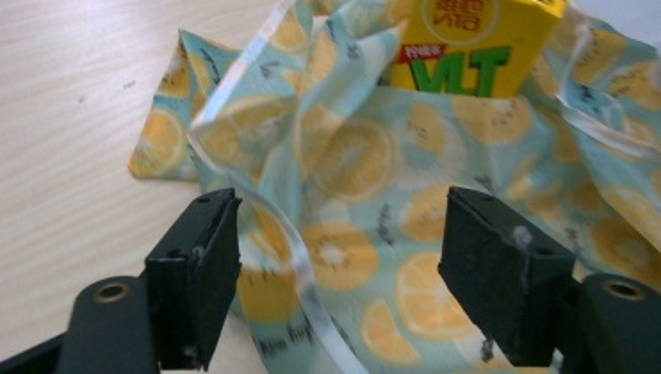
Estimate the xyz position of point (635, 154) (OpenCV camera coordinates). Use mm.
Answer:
(156, -17, 204)

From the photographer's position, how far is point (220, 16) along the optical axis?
1.096 ft

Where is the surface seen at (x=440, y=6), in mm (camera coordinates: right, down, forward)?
(52, -85, 185)

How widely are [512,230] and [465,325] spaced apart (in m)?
0.133

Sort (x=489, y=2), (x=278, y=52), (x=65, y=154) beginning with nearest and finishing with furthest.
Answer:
(x=489, y=2) → (x=278, y=52) → (x=65, y=154)

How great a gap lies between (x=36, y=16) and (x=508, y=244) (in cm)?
40.4

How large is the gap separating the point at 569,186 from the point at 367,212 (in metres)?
0.117

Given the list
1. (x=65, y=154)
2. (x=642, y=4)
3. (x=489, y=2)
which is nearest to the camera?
(x=489, y=2)

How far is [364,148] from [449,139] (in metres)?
0.046

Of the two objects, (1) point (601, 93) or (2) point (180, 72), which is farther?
(2) point (180, 72)

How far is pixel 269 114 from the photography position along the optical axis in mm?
174

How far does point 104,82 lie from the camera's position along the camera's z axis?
0.278 m

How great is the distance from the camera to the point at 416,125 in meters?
0.213

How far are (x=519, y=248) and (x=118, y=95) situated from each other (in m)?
0.285

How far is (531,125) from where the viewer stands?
208mm

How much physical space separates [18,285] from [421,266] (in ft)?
0.691

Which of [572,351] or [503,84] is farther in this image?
[503,84]

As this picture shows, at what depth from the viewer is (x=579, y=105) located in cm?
21.1

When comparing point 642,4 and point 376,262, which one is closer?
point 376,262

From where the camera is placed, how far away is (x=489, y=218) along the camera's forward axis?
0.279 feet

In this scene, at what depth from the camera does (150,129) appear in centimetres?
24.1

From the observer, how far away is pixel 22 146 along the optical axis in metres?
0.240

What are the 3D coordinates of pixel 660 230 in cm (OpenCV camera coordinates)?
(16.1, 2.1, 19.6)
